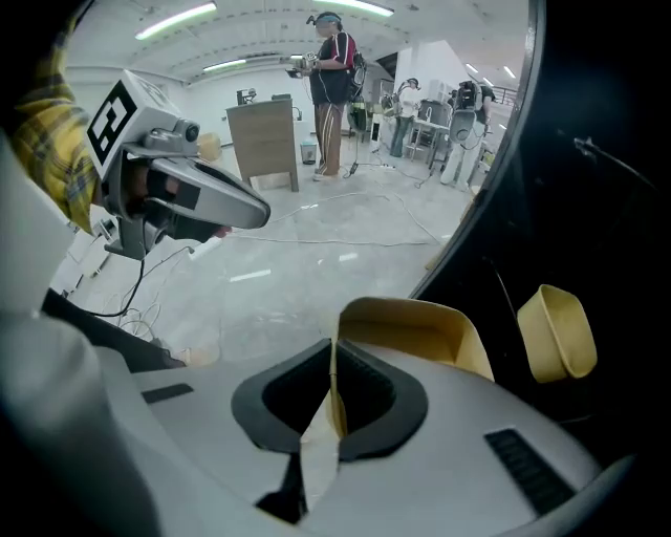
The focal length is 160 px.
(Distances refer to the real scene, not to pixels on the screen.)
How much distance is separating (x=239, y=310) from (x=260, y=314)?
103 millimetres

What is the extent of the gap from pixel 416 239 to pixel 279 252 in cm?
86.0

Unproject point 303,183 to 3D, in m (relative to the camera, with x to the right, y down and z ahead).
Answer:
(-0.328, -0.851, 1.501)

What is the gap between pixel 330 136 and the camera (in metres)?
1.222

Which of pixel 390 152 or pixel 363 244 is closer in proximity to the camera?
pixel 363 244

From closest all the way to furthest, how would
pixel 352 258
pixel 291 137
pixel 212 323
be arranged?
pixel 212 323, pixel 352 258, pixel 291 137

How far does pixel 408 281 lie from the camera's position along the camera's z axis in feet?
2.462

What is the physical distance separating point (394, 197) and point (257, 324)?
145.8cm

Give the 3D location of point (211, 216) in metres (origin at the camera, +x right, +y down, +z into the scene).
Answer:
(-0.099, -0.040, 0.105)

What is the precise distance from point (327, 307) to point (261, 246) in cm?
53.4

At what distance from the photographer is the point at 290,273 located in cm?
75.9

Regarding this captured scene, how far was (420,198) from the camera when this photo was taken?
1.414 m

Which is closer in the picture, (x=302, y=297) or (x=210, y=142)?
(x=302, y=297)

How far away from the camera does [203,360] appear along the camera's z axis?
46.4 centimetres

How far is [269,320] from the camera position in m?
0.601

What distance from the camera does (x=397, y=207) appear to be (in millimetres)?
1242

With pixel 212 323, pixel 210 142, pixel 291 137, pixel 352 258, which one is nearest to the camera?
pixel 212 323

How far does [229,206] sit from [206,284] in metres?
0.831

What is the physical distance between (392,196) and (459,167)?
1.389 metres

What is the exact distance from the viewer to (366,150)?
9.381 ft

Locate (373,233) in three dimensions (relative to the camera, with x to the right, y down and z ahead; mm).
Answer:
(243, -209, 984)

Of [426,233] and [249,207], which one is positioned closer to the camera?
[249,207]

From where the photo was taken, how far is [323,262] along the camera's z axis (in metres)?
0.808
